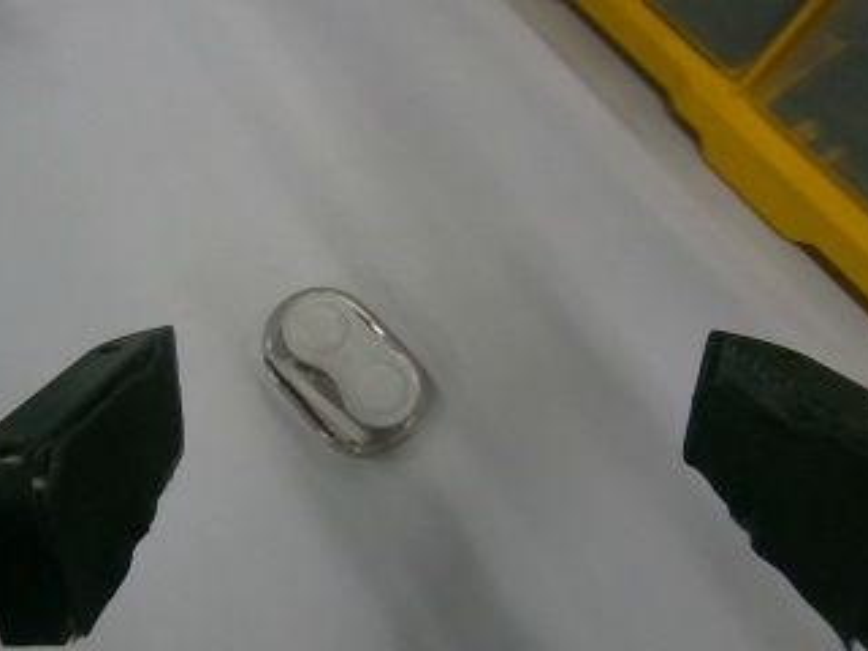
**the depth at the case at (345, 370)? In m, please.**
0.204 m

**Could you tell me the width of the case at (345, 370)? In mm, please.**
39 mm

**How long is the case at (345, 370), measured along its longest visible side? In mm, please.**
63 mm

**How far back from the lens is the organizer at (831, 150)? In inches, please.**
8.8 in

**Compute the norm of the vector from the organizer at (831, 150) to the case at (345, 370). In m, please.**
0.204 m

